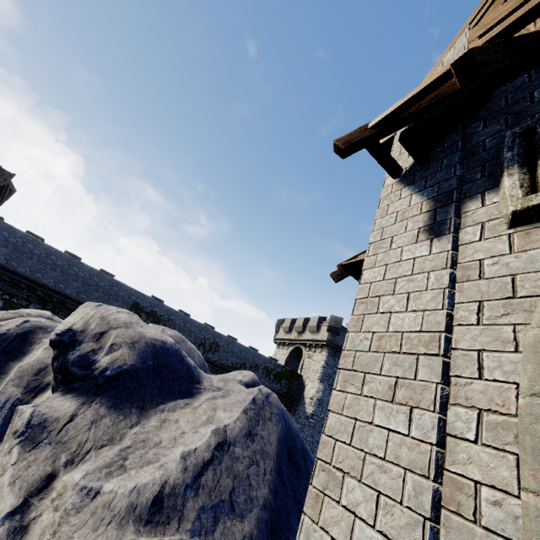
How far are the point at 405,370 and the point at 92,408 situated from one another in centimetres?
277

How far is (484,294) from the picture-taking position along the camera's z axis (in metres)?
1.94

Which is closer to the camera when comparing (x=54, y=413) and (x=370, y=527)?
(x=370, y=527)

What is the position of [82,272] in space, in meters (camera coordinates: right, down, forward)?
(-13.93, 0.22, 20.03)

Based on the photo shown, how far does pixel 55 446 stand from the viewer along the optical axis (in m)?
2.17

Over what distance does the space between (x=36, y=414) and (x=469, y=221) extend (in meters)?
4.05

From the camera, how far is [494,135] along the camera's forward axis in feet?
8.66

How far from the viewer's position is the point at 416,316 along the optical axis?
2.21 metres

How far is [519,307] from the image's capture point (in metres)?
1.73

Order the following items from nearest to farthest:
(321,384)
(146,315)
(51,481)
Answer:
(51,481)
(146,315)
(321,384)

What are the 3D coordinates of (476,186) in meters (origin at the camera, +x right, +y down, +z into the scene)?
(1.90, -0.77, 2.49)

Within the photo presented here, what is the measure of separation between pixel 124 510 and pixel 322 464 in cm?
145

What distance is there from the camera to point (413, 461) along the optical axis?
5.56 feet

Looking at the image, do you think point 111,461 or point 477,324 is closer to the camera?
point 477,324

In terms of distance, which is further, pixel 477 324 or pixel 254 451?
pixel 254 451

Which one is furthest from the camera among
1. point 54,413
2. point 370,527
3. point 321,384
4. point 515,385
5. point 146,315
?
point 321,384

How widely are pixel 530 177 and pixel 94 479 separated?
3.94 meters

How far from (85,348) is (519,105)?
5.01 meters

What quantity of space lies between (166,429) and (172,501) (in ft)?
2.59

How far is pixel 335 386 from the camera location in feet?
8.12

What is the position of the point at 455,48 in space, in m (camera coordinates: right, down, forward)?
(2.79, -3.34, 4.07)

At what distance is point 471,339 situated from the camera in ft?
6.07

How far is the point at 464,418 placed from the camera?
1647 millimetres
